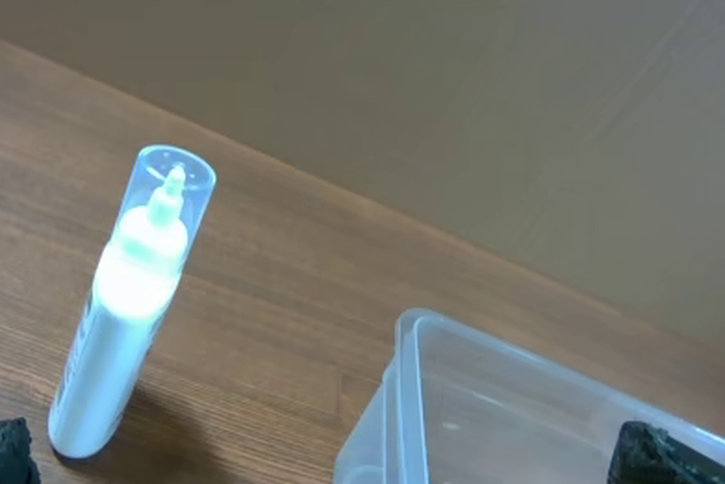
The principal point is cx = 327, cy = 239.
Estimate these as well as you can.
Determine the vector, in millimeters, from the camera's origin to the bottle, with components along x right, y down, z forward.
[-58, -18, 221]
